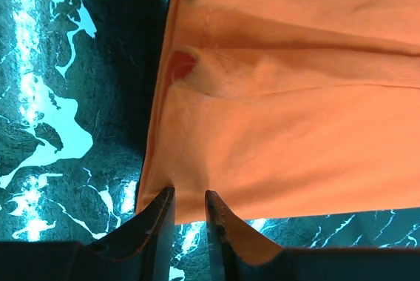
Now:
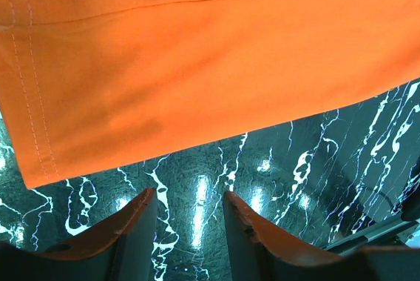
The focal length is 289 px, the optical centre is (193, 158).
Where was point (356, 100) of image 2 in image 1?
out of view
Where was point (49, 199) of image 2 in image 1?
hidden
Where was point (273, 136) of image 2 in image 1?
[371, 223]
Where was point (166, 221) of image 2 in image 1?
hidden
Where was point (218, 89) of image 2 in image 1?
[354, 183]
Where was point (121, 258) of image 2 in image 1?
on the gripper
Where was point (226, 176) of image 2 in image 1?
hidden
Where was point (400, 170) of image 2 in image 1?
out of view
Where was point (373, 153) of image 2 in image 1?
out of view
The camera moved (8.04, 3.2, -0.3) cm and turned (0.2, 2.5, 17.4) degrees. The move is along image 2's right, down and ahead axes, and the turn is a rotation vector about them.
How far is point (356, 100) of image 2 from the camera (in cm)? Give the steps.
Match in image 1: out of view, so can't triangulate
Depth ~ 27.4 cm
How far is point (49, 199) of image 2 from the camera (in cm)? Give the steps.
Match in image 1: hidden, so can't triangulate
Depth ~ 18.7 cm
